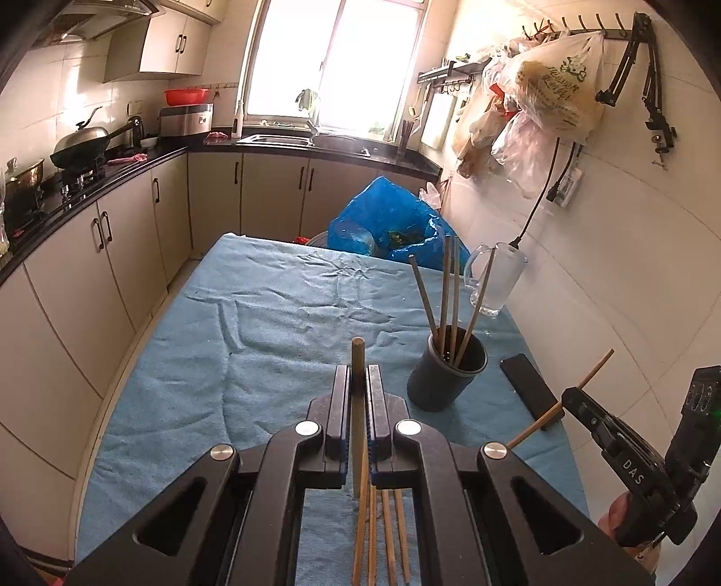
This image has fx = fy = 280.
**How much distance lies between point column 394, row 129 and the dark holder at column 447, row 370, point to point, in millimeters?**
1912 millimeters

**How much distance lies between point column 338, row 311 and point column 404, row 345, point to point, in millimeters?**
127 millimeters

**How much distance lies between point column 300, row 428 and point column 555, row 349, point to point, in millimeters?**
694 millimeters

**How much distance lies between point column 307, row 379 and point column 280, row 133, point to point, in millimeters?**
1836 millimeters

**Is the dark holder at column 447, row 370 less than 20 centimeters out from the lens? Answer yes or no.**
no

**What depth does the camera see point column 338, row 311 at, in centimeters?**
47.9 centimeters

